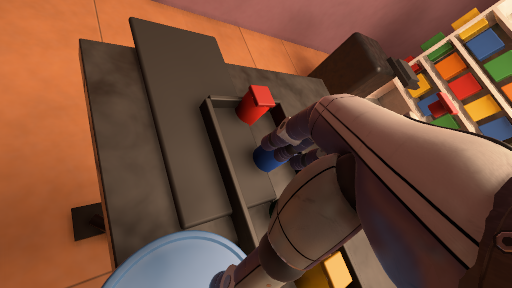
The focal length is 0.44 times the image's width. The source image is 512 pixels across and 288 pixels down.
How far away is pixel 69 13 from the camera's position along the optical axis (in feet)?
4.049

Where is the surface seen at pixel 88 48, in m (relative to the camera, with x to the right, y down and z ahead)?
(-0.199, -0.114, 0.279)

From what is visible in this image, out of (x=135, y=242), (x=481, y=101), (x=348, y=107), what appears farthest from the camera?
(x=481, y=101)

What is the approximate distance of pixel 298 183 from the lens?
8.7 cm

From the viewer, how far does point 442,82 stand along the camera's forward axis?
2394 millimetres

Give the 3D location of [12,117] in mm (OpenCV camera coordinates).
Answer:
(-936, -102, 900)

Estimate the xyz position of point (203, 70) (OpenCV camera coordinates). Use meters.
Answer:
(-0.080, -0.112, 0.358)

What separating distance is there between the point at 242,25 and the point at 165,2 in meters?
0.687

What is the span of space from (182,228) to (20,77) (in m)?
1.221

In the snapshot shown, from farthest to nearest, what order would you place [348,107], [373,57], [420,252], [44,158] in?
[373,57] → [44,158] → [348,107] → [420,252]

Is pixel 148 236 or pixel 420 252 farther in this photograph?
pixel 148 236

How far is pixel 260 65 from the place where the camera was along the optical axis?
202.9 cm

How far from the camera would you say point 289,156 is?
20.4cm

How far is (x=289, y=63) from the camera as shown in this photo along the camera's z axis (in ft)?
7.671

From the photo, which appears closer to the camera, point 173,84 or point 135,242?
point 135,242

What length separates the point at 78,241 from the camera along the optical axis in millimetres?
845

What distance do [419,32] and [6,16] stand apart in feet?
14.159

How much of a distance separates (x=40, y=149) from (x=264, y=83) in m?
0.972

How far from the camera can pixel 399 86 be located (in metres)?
2.569

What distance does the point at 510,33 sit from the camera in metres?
2.044

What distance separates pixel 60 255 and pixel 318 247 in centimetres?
105.6

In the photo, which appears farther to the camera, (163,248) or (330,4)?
(330,4)

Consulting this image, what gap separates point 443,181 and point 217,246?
0.599ft
